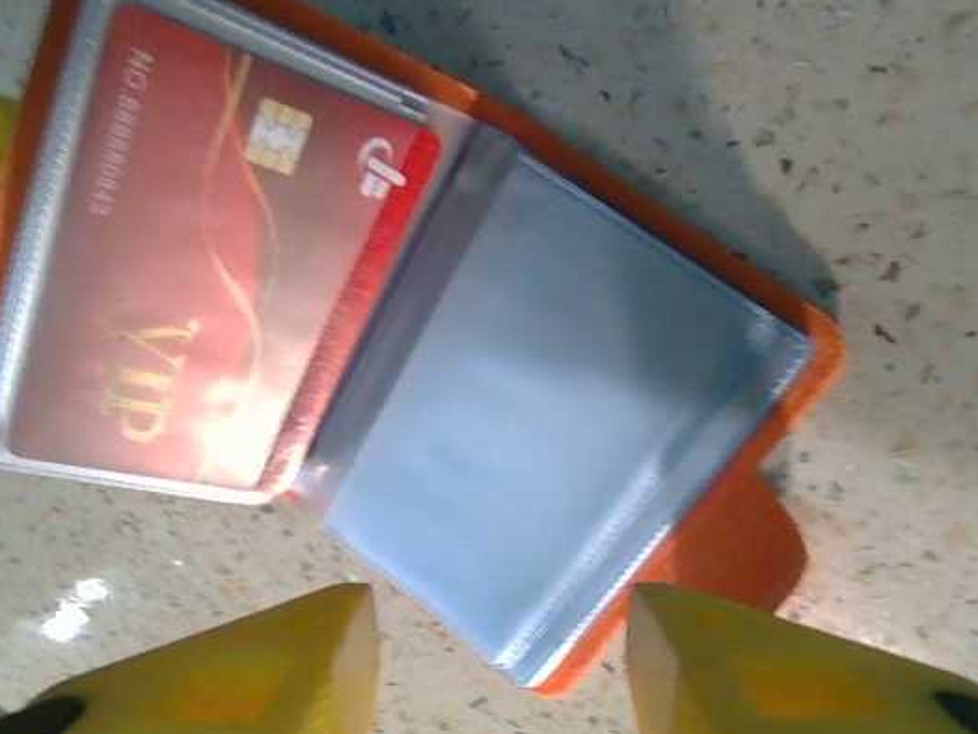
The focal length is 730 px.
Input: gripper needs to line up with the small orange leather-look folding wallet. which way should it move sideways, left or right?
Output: left
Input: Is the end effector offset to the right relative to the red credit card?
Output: yes
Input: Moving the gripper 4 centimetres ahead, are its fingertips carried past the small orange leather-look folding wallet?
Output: no
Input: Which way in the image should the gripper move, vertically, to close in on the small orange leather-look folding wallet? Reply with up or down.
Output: up
